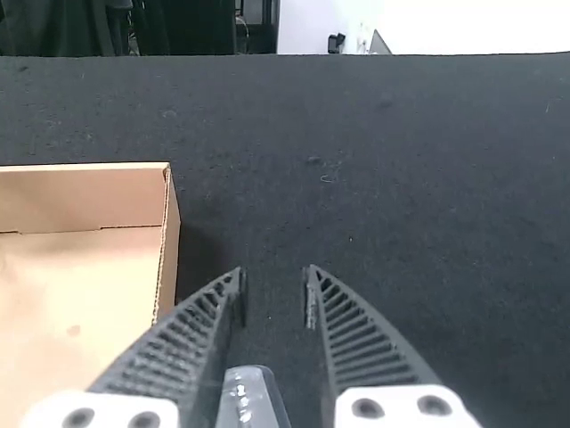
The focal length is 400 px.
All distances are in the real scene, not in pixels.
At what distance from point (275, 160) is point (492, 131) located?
0.617ft

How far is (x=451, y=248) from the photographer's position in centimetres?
26.9

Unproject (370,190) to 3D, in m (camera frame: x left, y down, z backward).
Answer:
(-0.068, -0.014, -0.301)

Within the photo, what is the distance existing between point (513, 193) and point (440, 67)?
0.568 ft

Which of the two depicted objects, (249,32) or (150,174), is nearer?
(150,174)

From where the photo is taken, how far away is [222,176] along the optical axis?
12.23 inches

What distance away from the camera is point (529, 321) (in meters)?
0.23

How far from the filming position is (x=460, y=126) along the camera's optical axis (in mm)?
350

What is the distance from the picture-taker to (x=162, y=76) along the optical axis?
398mm

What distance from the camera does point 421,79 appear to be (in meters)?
0.40

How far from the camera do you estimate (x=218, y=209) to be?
288mm

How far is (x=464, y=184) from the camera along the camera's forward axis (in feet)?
1.00

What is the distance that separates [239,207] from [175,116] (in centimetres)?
12.4

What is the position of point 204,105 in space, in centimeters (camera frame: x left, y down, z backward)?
(6.9, -9.4, -36.8)

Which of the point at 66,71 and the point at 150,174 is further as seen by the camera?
the point at 66,71

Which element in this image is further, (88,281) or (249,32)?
(249,32)

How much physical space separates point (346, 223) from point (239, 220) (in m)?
0.07
